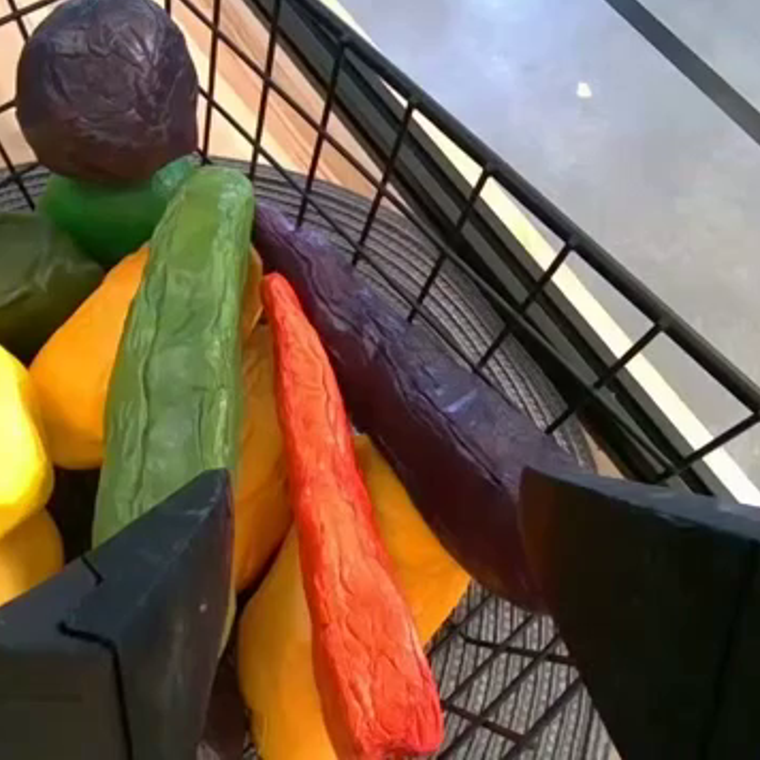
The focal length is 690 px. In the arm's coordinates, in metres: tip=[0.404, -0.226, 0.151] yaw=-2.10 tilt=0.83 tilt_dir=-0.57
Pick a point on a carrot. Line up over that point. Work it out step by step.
Carrot: pixel (376, 686)
Spot straight below the gripper: (347, 583)
Error right in the image ≈ 0.006 m
Error up in the image ≈ -0.024 m
Image right, in the arm's axes = (cos(yaw), sin(yaw)) = (cos(-2.10), sin(-2.10)) = (-0.505, -0.863)
Image up, in the arm's axes = (-sin(yaw), cos(yaw)) = (0.863, -0.505)
Move = error right × image right + error up × image up = 0.006 × (-0.505, -0.863) + (-0.024) × (0.863, -0.505) = (-0.024, 0.007) m
New position = tip + move = (0.404, -0.226) + (-0.024, 0.007) = (0.380, -0.219) m
Length of the move = √((-0.024)² + 0.007²) = 0.025 m
Lined up already (within 0.02 m)? 0.025 ≥ 0.02, so no
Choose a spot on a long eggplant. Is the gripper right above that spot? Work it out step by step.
Long eggplant: pixel (457, 440)
Spot straight below the gripper: (347, 583)
Error right in the image ≈ 0.032 m
Error up in the image ≈ 0.040 m
Image right, in the arm's axes = (cos(yaw), sin(yaw)) = (cos(-2.10), sin(-2.10)) = (-0.505, -0.863)
Image up, in the arm's axes = (-sin(yaw), cos(yaw)) = (0.863, -0.505)
Move = error right × image right + error up × image up = 0.032 × (-0.505, -0.863) + 0.040 × (0.863, -0.505) = (0.018, -0.048) m
New position = tip + move = (0.404, -0.226) + (0.018, -0.048) = (0.422, -0.274) m
Length of the move = √(0.018² + (-0.048)²) = 0.051 m
Lined up (within 0.02 m)? 0.051 ≥ 0.02, so no
